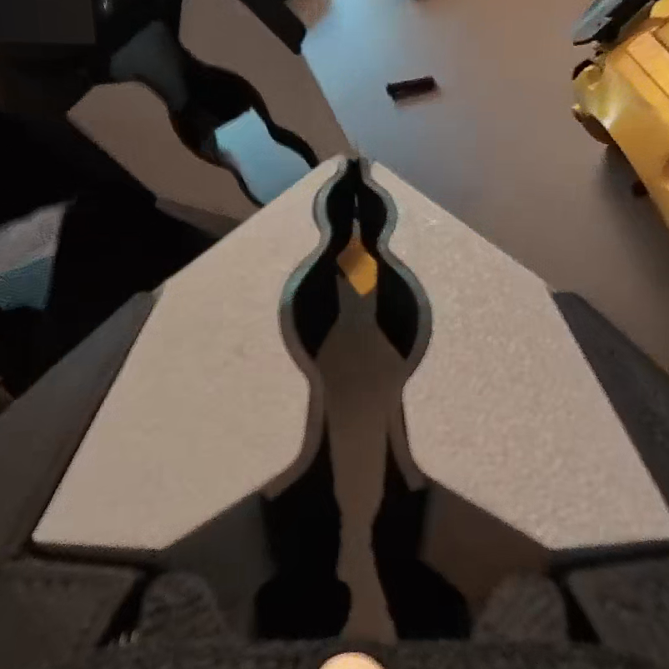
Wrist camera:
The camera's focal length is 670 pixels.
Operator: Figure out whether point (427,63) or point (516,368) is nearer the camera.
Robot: point (516,368)
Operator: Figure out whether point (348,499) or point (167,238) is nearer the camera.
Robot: point (348,499)
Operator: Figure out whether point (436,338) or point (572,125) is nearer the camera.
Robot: point (436,338)
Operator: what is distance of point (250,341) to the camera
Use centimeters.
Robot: Maybe 8.9 cm.
